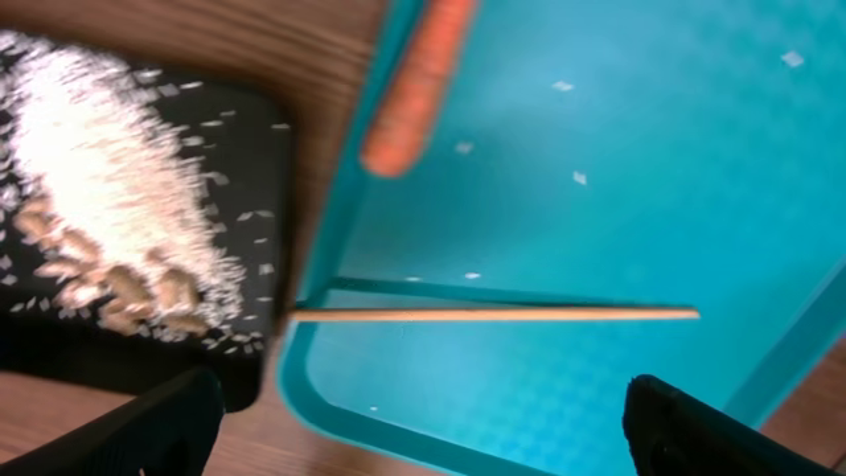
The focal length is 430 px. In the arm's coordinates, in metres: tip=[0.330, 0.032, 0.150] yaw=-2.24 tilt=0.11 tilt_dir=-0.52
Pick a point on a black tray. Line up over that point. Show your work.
Black tray: pixel (54, 348)
Where the gripper would land: (427, 206)
Error right in the image ≈ -0.228 m
Error up in the image ≈ -0.090 m
Image right, in the arm's axes = (cos(yaw), sin(yaw)) = (cos(-2.24), sin(-2.24)) = (-0.620, -0.784)
Image up, in the arm's axes = (-sin(yaw), cos(yaw)) = (0.784, -0.620)
Move = error right × image right + error up × image up = -0.228 × (-0.620, -0.784) + (-0.090) × (0.784, -0.620) = (0.071, 0.235) m
Goal = tip + move = (0.330, 0.032) + (0.071, 0.235) = (0.401, 0.267) m
Distance to move = √(0.071² + 0.235²) = 0.245 m
Already lined up (within 0.02 m)? 0.245 ≥ 0.02, so no
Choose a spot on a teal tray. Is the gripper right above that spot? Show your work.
Teal tray: pixel (629, 172)
Where the gripper would land: (427, 206)
Error right in the image ≈ 0.107 m
Error up in the image ≈ 0.021 m
Image right, in the arm's axes = (cos(yaw), sin(yaw)) = (cos(-2.24), sin(-2.24)) = (-0.620, -0.784)
Image up, in the arm's axes = (-sin(yaw), cos(yaw)) = (0.784, -0.620)
Move = error right × image right + error up × image up = 0.107 × (-0.620, -0.784) + 0.021 × (0.784, -0.620) = (-0.050, -0.097) m
Goal = tip + move = (0.330, 0.032) + (-0.050, -0.097) = (0.280, -0.065) m
Distance to move = √((-0.050)² + (-0.097)²) = 0.109 m
Lined up (within 0.02 m)? 0.109 ≥ 0.02, so no
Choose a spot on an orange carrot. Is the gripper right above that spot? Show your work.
Orange carrot: pixel (406, 114)
Where the gripper would land: (427, 206)
Error right in the image ≈ -0.011 m
Error up in the image ≈ 0.051 m
Image right, in the arm's axes = (cos(yaw), sin(yaw)) = (cos(-2.24), sin(-2.24)) = (-0.620, -0.784)
Image up, in the arm's axes = (-sin(yaw), cos(yaw)) = (0.784, -0.620)
Move = error right × image right + error up × image up = -0.011 × (-0.620, -0.784) + 0.051 × (0.784, -0.620) = (0.047, -0.023) m
Goal = tip + move = (0.330, 0.032) + (0.047, -0.023) = (0.377, 0.009) m
Distance to move = √(0.047² + (-0.023)²) = 0.052 m
Lined up (within 0.02 m)? 0.052 ≥ 0.02, so no
